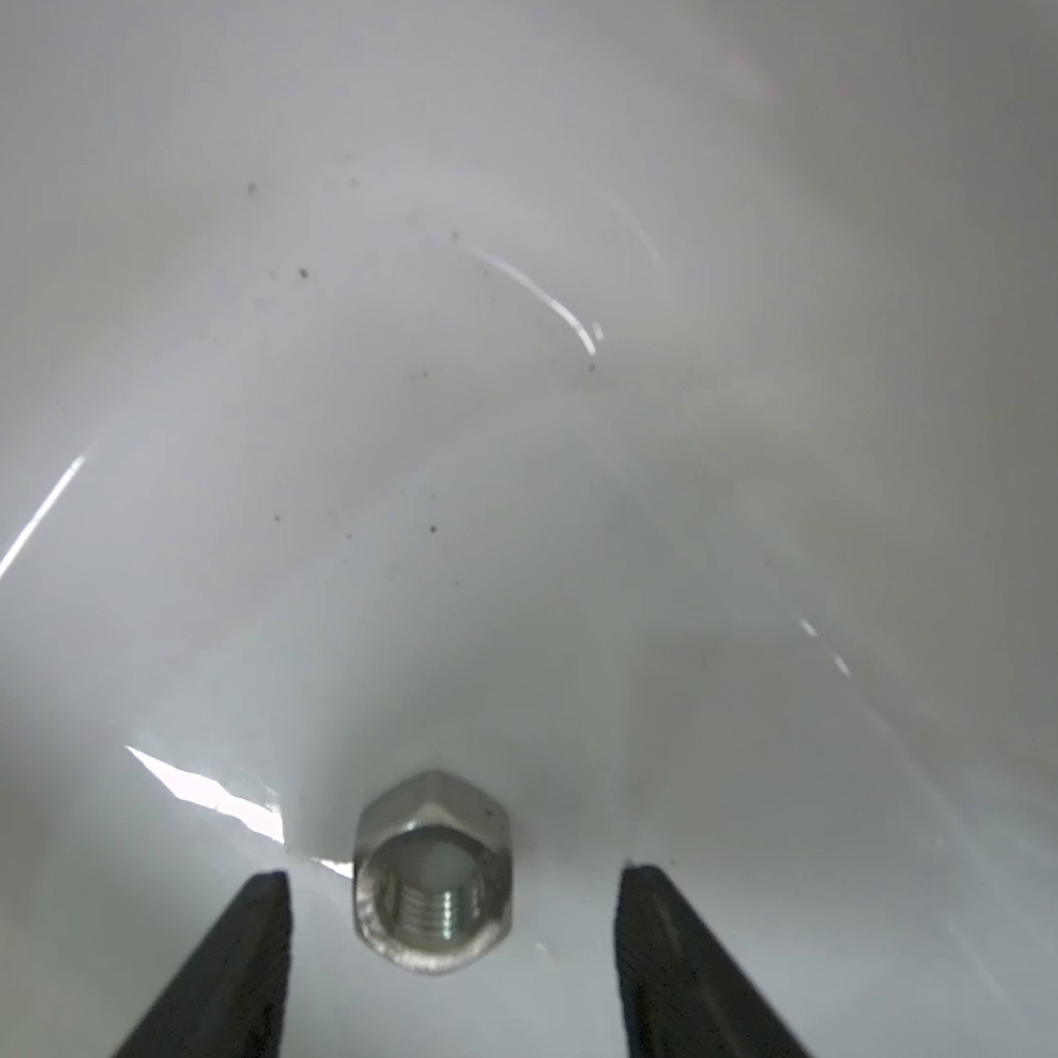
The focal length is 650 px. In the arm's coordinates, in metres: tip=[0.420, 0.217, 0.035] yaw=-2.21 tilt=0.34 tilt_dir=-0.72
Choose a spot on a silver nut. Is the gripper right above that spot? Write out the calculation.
Silver nut: at (434, 856)
Spot straight below the gripper: (450, 892)
Error right in the image ≈ -0.002 m
Error up in the image ≈ 0.003 m
Image right, in the arm's axes = (cos(yaw), sin(yaw)) = (cos(-2.21), sin(-2.21)) = (-0.597, -0.803)
Image up, in the arm's axes = (-sin(yaw), cos(yaw)) = (0.803, -0.597)
Move = error right * image right + error up * image up = -0.002 * (-0.597, -0.803) + 0.003 * (0.803, -0.597) = (0.004, 0.000) m
New position = tip + move = (0.420, 0.217) + (0.004, 0.000) = (0.424, 0.217) m
Length of the move = sqrt(0.004^2 + 0.000^2) = 0.004 m
Lined up (within 0.02 m)? 0.004 < 0.02, so yes
